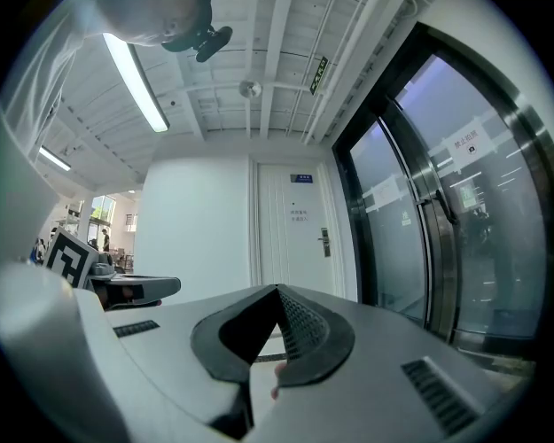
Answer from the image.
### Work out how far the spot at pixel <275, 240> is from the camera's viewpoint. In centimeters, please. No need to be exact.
139 centimeters

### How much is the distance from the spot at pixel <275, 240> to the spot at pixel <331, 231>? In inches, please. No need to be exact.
26 inches

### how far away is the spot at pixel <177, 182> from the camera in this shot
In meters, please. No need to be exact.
1.30 meters

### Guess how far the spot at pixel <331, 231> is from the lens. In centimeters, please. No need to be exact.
146 centimeters

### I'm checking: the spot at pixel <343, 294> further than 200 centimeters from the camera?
No

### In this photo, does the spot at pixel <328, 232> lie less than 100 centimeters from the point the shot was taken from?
No

